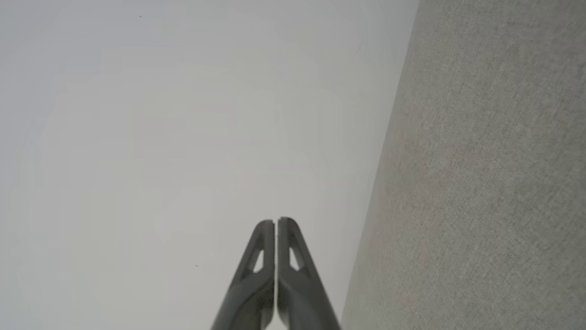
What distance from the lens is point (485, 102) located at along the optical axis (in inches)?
8.46

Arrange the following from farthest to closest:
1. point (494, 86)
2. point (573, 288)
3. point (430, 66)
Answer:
point (430, 66), point (494, 86), point (573, 288)

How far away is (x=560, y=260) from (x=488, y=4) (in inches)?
6.38

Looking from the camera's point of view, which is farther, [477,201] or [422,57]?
[422,57]

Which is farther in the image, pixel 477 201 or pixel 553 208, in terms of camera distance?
pixel 477 201

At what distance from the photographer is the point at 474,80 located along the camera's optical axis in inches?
9.04

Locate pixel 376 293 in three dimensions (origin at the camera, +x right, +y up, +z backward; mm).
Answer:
(102, -159, -405)

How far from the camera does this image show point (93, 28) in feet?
1.422

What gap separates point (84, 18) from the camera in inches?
16.81

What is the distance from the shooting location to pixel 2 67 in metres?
0.426

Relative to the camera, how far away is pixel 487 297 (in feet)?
0.663

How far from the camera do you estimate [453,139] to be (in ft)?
0.819

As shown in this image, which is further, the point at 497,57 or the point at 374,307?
the point at 374,307

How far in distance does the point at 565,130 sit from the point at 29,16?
57.9 centimetres

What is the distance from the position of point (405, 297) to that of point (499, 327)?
127mm

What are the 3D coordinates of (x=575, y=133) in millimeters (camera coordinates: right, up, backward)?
(127, 14, -153)

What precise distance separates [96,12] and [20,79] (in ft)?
0.496

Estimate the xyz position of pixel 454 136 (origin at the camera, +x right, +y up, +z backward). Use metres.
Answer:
(0.119, 0.021, -0.248)

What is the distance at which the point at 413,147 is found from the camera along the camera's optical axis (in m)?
0.317

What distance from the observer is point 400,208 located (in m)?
0.343

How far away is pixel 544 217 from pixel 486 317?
0.247ft

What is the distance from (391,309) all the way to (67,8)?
1.829 feet

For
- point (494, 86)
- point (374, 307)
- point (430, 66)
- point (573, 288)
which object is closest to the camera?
point (573, 288)
